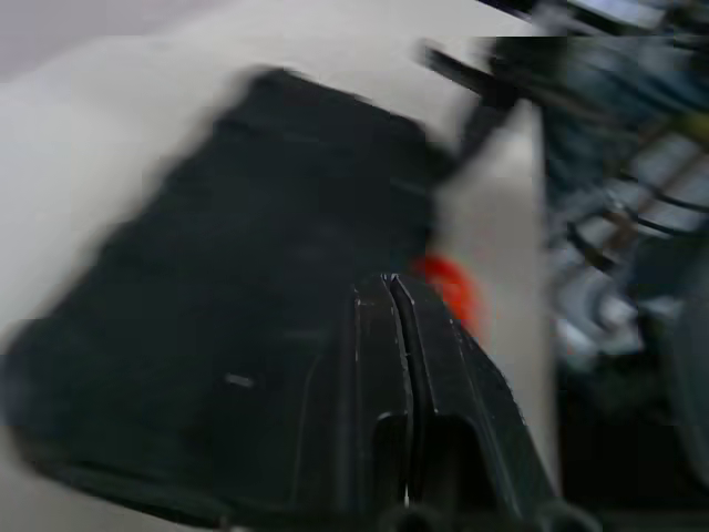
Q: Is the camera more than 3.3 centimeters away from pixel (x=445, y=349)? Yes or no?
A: yes
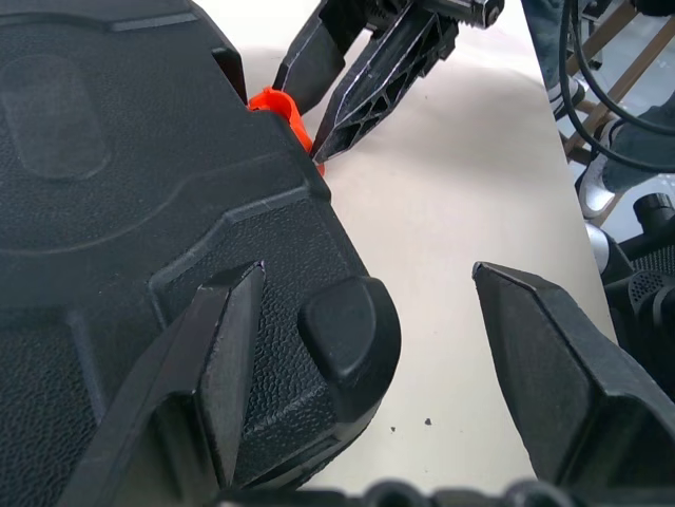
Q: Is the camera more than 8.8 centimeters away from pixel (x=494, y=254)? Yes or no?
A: yes
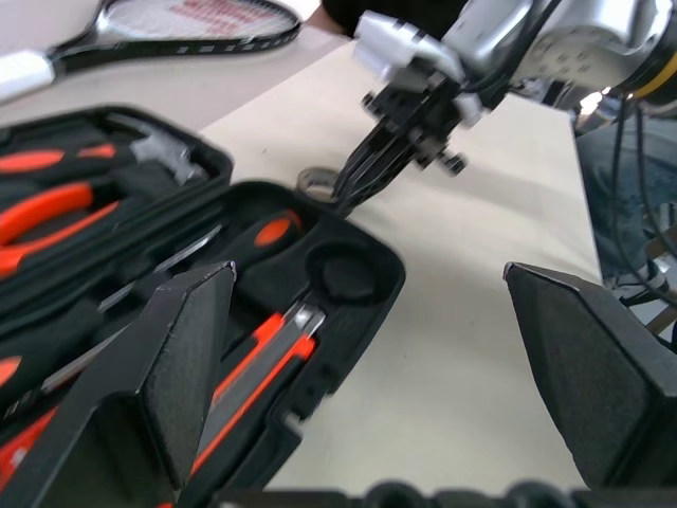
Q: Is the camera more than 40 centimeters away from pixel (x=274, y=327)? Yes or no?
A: no
